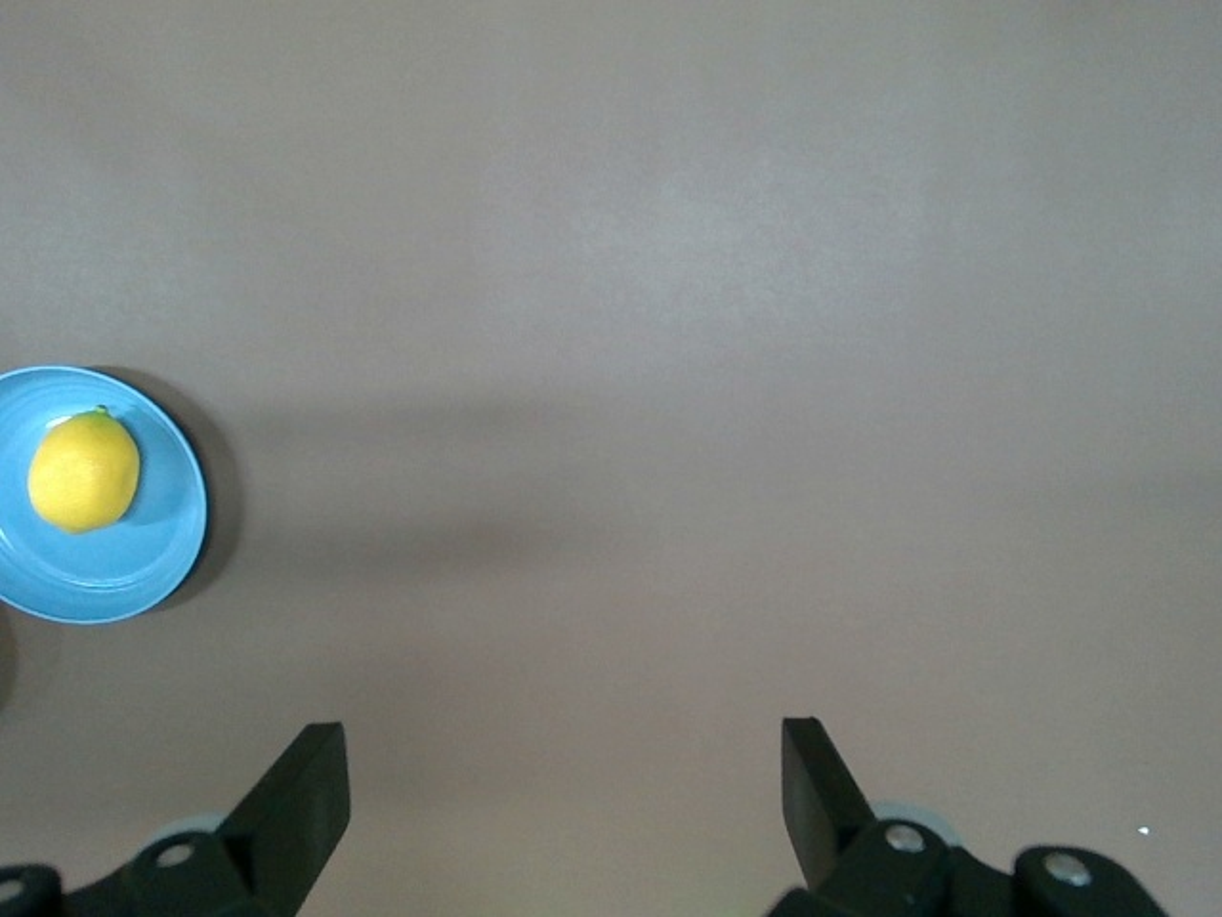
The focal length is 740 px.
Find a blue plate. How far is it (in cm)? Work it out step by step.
Position in the image: (104, 574)
Edge pixels: (104, 375), (104, 621)
Apparent span = 621 - 375 = 246 px
Real span: about 19.1 cm
Depth = focal length * real span / apparent span = 740 * 19.1 / 246 = 57.5 cm
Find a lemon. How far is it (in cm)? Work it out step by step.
Position in the image: (83, 482)
Edge pixels: (58, 424), (108, 524)
Apparent span = sqrt((108 - 58)^2 + (524 - 424)^2) = 112 px
Real span: about 7.8 cm
Depth = focal length * real span / apparent span = 740 * 7.8 / 112 = 51.5 cm
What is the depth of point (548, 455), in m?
0.58
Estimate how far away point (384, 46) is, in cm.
52.1
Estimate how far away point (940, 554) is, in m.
0.60
